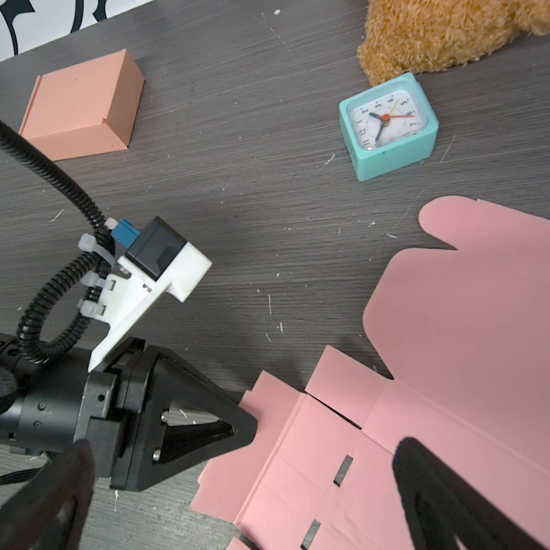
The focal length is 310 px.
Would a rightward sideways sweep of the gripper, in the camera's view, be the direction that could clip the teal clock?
yes
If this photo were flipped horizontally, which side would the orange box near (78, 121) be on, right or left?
right
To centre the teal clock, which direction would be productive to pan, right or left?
right
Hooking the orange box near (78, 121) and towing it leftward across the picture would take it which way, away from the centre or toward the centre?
away from the centre
